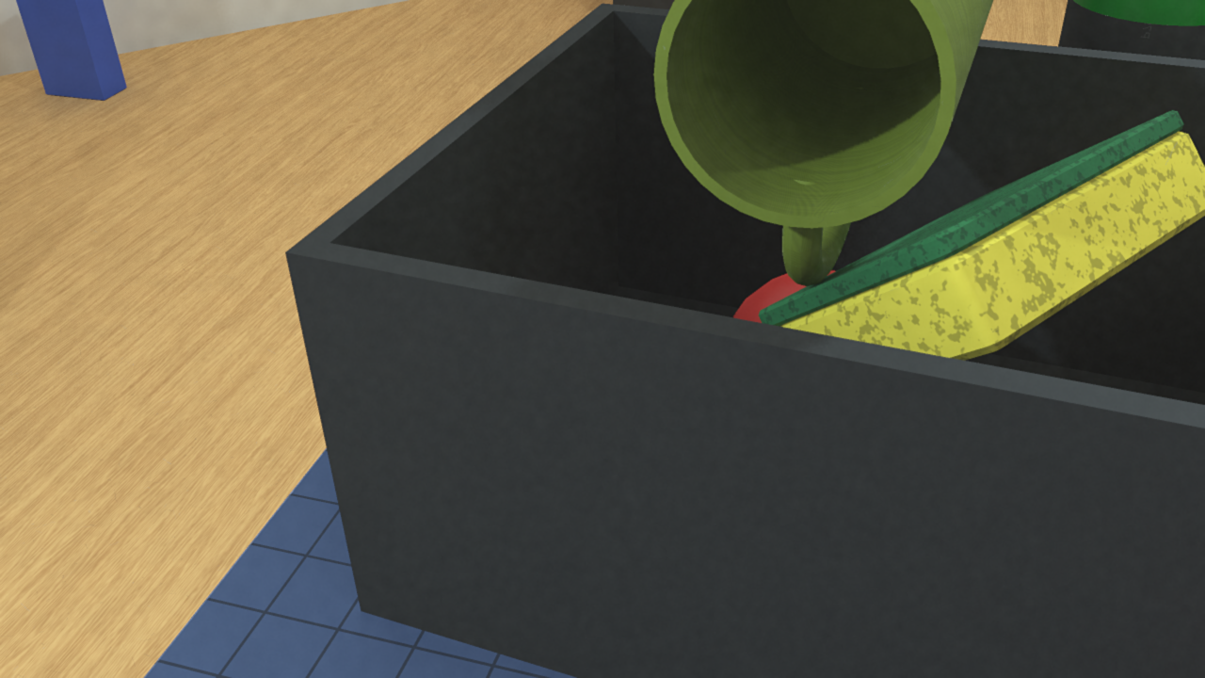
**Looking at this photo, what's the depth of the mug at (812, 106)?**
Around 0.310 m

**what depth is the surface at (848, 451) at**
Around 0.225 m

**depth check: the surface at (56, 63) beyond the sponge at (1012, 250)? (yes/no)**
Yes

